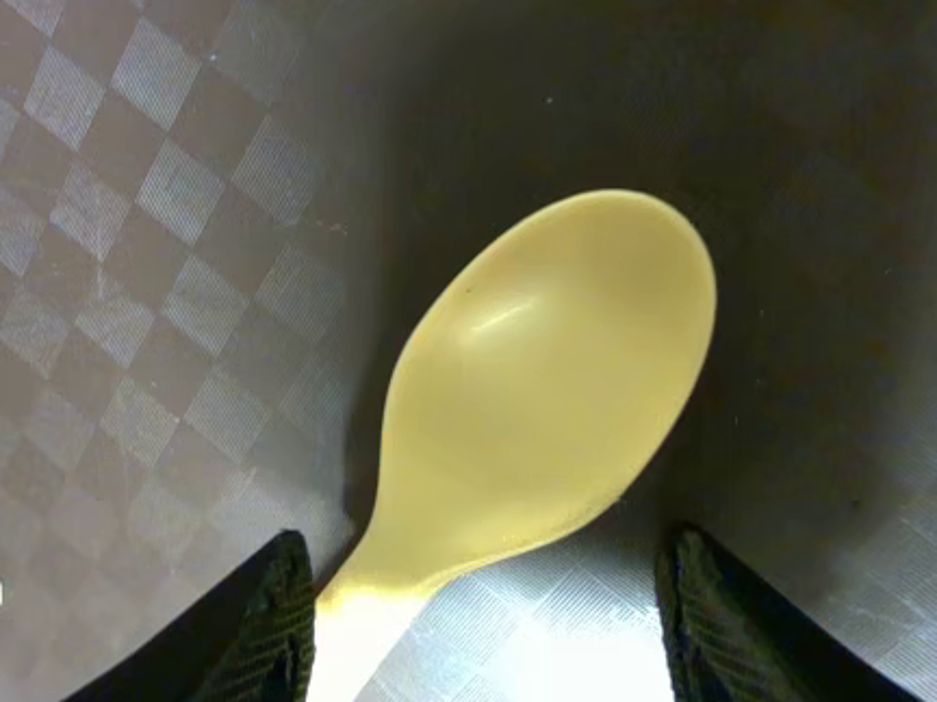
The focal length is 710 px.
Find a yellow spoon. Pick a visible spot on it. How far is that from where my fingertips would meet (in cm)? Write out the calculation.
Where the fingertips would meet: pixel (473, 590), depth ≈ 9.5 cm
Yellow spoon: pixel (552, 358), depth ≈ 9.4 cm
Ahead = object depth - fingertip depth = 9.4 - 9.5 = -0.1 cm
Right of the fingertips ≈ 1.0 cm
Down from the fingertips ≈ -3.1 cm
Straight-line distance = √(ahead² + right² + down²) = √((-0.1)² + 1.0² + (-3.1)²) = 3.3 cm
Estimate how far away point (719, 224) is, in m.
0.09
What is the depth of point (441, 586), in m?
0.10
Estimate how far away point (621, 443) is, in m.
0.09
